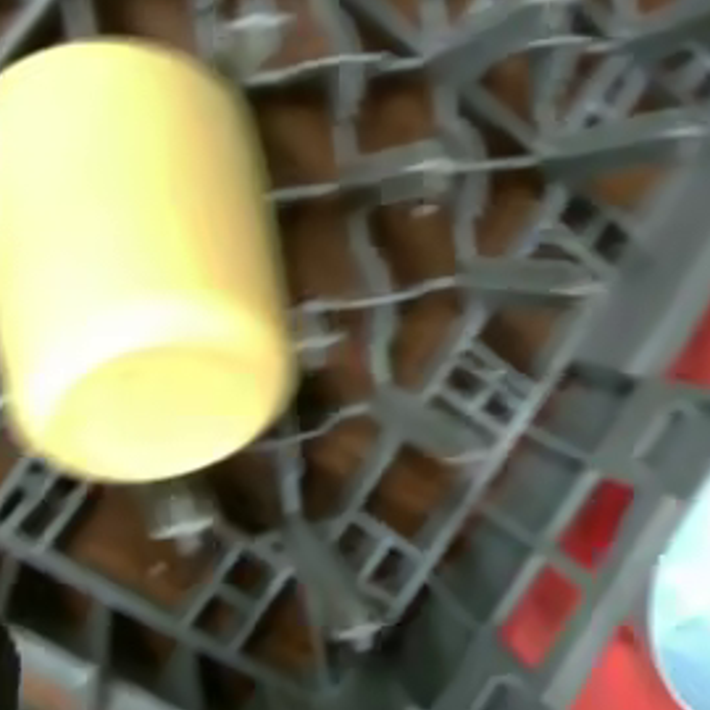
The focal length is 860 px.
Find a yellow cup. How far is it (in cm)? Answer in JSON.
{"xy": [103, 153], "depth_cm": 17.8}
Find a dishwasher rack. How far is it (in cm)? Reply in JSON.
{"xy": [629, 90], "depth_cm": 31.0}
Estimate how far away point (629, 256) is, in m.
0.315
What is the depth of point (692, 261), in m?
0.284
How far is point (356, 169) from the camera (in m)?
0.286
